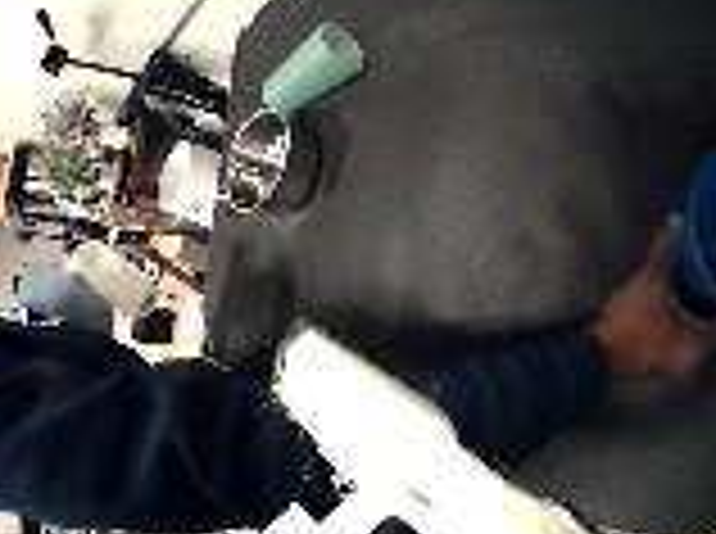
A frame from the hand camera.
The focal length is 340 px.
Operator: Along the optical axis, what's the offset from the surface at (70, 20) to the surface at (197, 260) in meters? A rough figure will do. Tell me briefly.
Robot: 1.22 metres more distance.
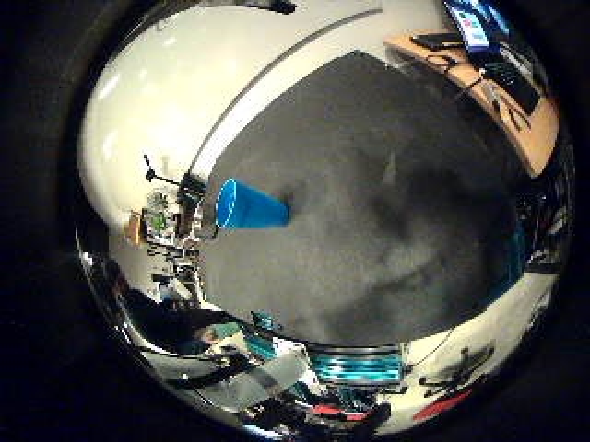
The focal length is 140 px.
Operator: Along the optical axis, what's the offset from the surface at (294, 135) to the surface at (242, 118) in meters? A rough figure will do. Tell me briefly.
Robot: 0.29 metres more distance.
